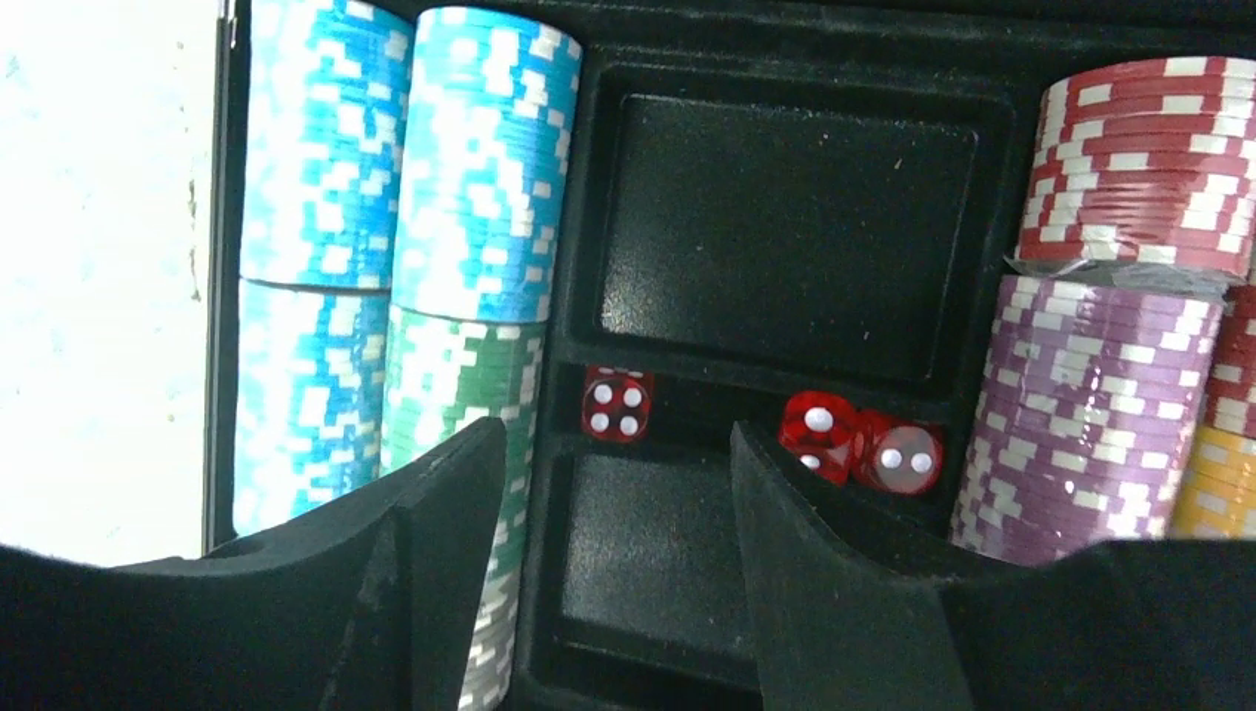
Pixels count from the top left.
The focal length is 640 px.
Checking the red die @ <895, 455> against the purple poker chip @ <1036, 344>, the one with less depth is the purple poker chip.
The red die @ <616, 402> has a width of 17 millimeters.
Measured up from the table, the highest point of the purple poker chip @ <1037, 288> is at 38 millimeters.
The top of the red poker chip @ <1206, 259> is 38 millimeters above the table.
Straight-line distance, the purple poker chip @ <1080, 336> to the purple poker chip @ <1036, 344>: 8 millimeters.
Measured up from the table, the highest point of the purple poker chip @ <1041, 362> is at 37 millimeters.
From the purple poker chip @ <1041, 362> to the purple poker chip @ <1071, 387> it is 7 millimeters.
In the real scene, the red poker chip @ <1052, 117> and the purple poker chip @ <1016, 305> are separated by 40 millimeters, point to point.
